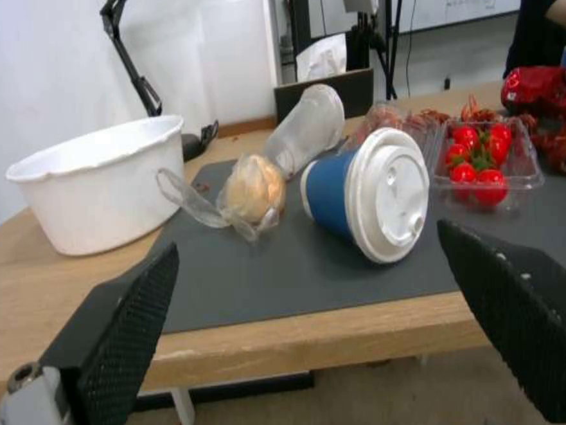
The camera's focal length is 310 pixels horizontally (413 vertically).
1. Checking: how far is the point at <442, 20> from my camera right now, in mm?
2373 mm.
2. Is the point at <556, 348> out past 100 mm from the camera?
Nope.
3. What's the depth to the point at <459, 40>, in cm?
259 cm.
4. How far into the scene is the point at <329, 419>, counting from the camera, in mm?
1035 mm.
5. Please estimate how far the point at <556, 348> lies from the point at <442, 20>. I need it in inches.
110 in.
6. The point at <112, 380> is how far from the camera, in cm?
8 cm.
